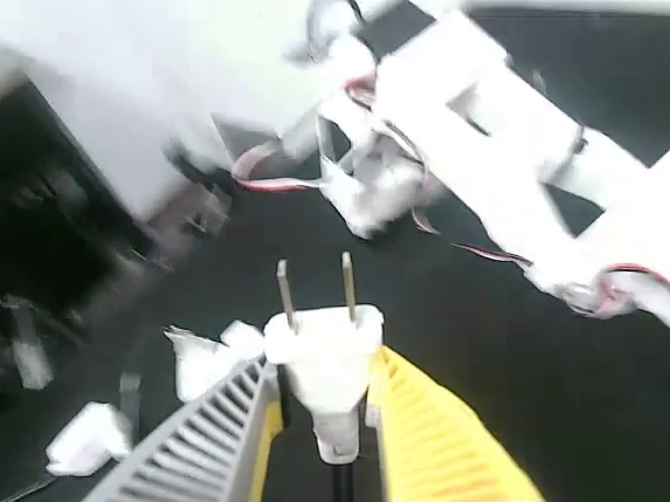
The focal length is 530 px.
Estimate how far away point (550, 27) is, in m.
0.67
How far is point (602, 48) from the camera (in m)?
0.60
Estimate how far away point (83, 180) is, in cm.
149.4
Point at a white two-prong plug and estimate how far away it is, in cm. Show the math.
Pixel: (326, 348)
Edges: (266, 343), (370, 365)
Size in pixels = √((370 - 266)² + (365 - 343)²) = 106 px
Actual size ≈ 2.5 cm
Distance from the camera = focal length · actual size / size in pixels = 530 · 2.5 / 106 = 12.5 cm
